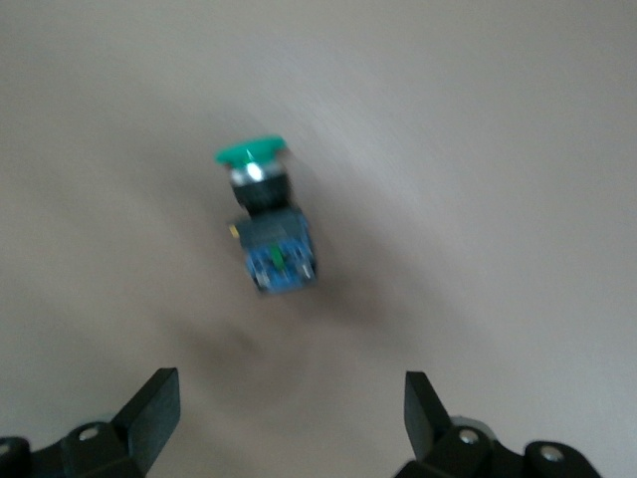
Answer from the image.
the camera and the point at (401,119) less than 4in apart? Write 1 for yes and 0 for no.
0

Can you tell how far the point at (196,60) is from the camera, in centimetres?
21.1cm

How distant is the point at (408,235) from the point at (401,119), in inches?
2.6in

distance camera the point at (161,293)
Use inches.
9.1in

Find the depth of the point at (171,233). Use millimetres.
227mm

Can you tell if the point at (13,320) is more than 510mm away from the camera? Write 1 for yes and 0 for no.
0

